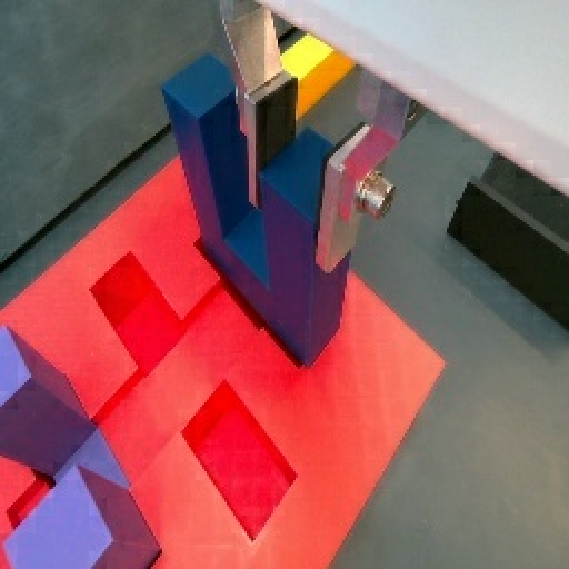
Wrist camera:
Which is the more faraway one, pixel (425, 236) or pixel (81, 258)? Probably pixel (425, 236).
If I'm looking through this camera, how far away is pixel (496, 201)? It's 26.6 centimetres away.
Who is nearer to the camera, pixel (32, 474) or pixel (67, 287)? Pixel (32, 474) sits closer.
Which sits in front relative to the camera, pixel (296, 470) or pixel (385, 190)? Pixel (385, 190) is closer.
How much distance lies between pixel (67, 287) and pixel (81, 258), point to point? 1.9 centimetres
